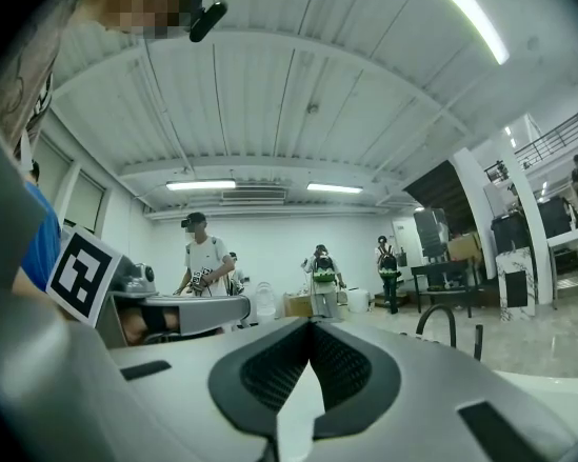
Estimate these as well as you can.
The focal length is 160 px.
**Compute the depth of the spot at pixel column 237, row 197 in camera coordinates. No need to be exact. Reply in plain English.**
Its depth is about 10ft.

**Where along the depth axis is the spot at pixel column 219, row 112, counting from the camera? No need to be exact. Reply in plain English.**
I'd estimate 5ft.

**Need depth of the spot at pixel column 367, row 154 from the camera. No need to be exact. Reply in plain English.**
The camera is 8ft from the spot at pixel column 367, row 154.

